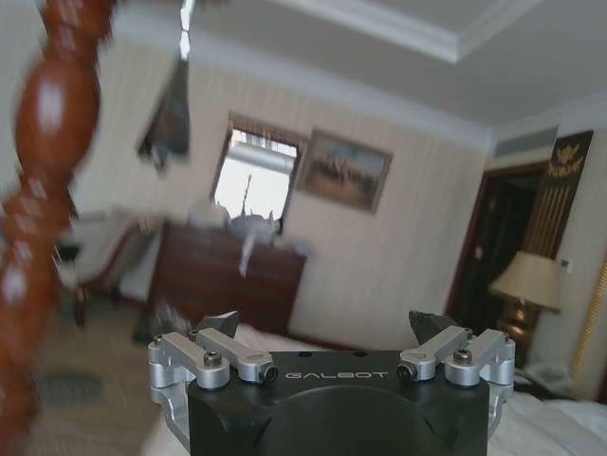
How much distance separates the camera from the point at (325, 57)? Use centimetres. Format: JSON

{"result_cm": 309.7}

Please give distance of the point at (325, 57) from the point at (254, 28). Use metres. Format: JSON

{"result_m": 0.614}

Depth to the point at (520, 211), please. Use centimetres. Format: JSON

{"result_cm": 345.7}

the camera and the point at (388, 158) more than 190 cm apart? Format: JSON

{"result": true}

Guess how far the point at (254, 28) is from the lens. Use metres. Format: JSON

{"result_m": 2.918}

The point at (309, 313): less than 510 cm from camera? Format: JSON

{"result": true}

